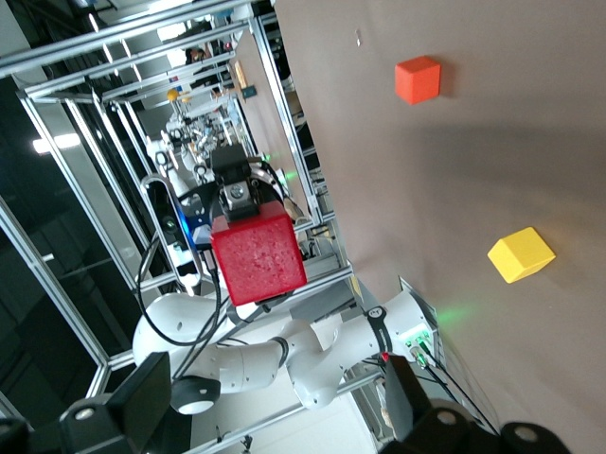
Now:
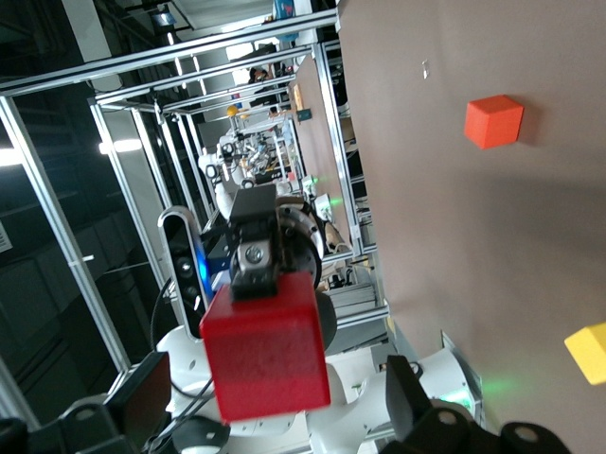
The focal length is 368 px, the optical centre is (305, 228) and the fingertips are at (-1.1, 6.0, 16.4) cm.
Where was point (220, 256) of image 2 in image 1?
[196, 215]
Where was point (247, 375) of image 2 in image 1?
[248, 268]
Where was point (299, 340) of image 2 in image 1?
[281, 239]
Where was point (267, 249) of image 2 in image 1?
[246, 187]
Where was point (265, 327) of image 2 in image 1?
[256, 232]
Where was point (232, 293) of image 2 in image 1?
[227, 216]
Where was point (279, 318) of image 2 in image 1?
[265, 224]
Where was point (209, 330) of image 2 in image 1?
[217, 239]
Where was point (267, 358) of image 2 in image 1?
[260, 254]
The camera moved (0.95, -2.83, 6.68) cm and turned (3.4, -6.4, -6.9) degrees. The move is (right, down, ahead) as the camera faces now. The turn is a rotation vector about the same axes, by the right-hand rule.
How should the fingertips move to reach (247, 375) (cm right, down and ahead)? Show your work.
Match in image 1: (248, 268)
Lens distortion: small
Corrected for the turn = (248, 268) rotated by (-3.4, 6.4, 6.9) degrees = (284, 285)
Parallax in y = 285 − 375 = -90 px
Pixels from centre = 285 − 228 = 57 px
Depth = (focal length × move down − pixels from centre × move ahead) ÷ parallax = (368 × (-2.83) − 57 × 6.68) ÷ (-90) = (-1041.44 − 380.76) ÷ (-90) = -1422.2 ÷ (-90) = 15.8 cm
Right of the camera = (x − centre x) × depth ÷ focal length = (247 − 305) × 15.8 ÷ 368 = -2.5 cm
Down from the camera = (y − centre y) × depth ÷ focal length = (375 − 228) × 15.8 ÷ 368 = 6.3 cm
From the fingertips = (right, down, depth) − fingertips = (-2.5, 6.3, 15.8) − (-1.1, 6.0, 16.4) = (-1.4, 0.3, -0.6) cm
Between the fingers? yes
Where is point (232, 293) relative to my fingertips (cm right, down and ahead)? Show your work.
Match in image 1: (227, 216)
Lens distortion: small
Corrected for the turn = (227, 216) rotated by (-3.4, 6.4, 6.9) degrees = (270, 231)
Parallax in y = 231 − 293 = -62 px
Pixels from centre = 231 − 228 = 3 px
Depth = (focal length × move down − pixels from centre × move ahead) ÷ parallax = (368 × (-2.83) − 3 × 6.68) ÷ (-62) = (-1041.44 − 20.04) ÷ (-62) = -1061.48 ÷ (-62) = 17.1 cm
Right of the camera = (x − centre x) × depth ÷ focal length = (232 − 305) × 17.1 ÷ 368 = -3.4 cm
Down from the camera = (y − centre y) × depth ÷ focal length = (293 − 228) × 17.1 ÷ 368 = 3.0 cm
From the fingertips = (right, down, depth) − fingertips = (-3.4, 3.0, 17.1) − (-1.1, 6.0, 16.4) = (-2.3, -3.0, 0.7) cm
Between the fingers? no
